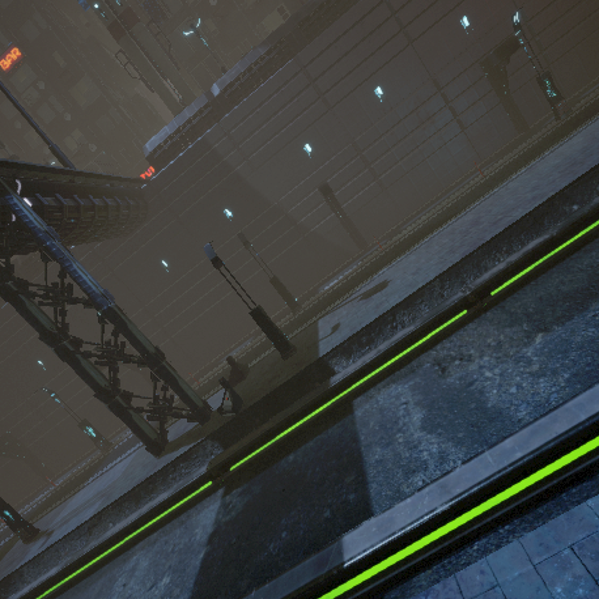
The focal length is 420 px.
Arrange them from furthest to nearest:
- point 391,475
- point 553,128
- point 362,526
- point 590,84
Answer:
point 590,84
point 553,128
point 391,475
point 362,526

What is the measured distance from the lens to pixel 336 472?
1001 cm

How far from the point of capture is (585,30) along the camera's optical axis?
2505 cm

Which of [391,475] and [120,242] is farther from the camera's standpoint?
[120,242]

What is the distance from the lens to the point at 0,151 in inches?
1476

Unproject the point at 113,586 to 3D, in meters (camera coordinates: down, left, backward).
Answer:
(8.88, 5.74, -12.67)

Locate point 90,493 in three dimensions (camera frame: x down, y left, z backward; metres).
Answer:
(9.34, 9.98, -19.93)

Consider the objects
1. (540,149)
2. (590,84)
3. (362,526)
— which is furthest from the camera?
(590,84)

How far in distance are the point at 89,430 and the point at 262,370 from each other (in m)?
15.7

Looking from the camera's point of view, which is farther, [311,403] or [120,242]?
[120,242]

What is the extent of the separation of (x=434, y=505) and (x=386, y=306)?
9001 mm

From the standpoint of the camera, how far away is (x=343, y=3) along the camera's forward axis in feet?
84.5

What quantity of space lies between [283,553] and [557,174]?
1485 centimetres

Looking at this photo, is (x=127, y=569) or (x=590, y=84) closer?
(x=127, y=569)

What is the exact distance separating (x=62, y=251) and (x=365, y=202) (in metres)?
18.2

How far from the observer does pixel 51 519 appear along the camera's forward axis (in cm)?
2068

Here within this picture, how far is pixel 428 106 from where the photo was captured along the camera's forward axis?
86.2ft

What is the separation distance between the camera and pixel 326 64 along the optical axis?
2601 centimetres

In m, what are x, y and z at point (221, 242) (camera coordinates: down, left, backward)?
(-3.81, 5.27, -28.90)

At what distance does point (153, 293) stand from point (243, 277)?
654 centimetres

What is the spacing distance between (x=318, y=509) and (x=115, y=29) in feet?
111

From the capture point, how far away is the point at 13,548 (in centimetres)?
2078

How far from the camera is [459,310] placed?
40.7 ft
